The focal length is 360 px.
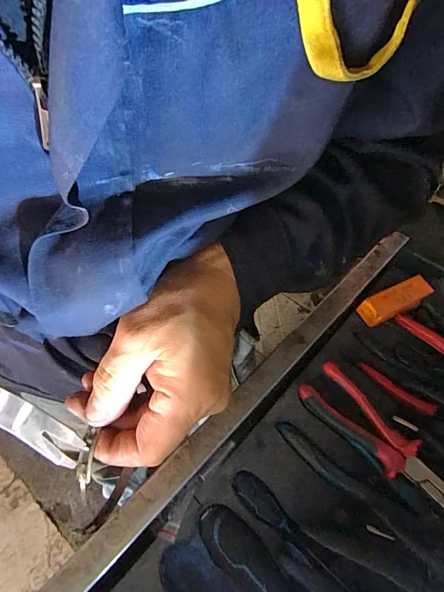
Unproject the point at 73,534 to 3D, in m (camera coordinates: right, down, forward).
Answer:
(-0.453, 0.727, 1.053)

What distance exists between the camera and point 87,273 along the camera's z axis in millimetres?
176

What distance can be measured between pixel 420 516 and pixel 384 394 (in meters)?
0.107

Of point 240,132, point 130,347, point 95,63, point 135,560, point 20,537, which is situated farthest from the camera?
point 20,537

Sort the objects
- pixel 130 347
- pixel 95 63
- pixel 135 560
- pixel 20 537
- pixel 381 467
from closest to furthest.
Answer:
1. pixel 95 63
2. pixel 130 347
3. pixel 135 560
4. pixel 381 467
5. pixel 20 537

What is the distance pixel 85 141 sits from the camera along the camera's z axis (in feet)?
0.447

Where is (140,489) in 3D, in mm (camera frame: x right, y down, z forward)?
(-63, 151, 271)

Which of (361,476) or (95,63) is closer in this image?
(95,63)

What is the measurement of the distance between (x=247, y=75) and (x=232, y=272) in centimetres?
11.2

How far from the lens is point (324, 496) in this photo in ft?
0.978

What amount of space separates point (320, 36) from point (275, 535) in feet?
1.066

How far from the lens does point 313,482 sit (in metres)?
0.304

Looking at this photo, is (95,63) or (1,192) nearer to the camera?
(95,63)

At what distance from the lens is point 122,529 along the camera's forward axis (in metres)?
0.255

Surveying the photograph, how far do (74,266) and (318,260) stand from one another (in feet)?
0.554

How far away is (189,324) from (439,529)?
25.5cm

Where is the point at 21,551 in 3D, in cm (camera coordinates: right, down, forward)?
(-59.0, 75.2, 101.2)

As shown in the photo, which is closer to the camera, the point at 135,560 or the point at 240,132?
the point at 240,132

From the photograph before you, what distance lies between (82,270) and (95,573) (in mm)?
215

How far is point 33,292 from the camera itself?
181 mm

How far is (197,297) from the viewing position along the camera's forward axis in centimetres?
21.5

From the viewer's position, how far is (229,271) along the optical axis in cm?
23.5

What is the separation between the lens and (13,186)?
0.600 feet
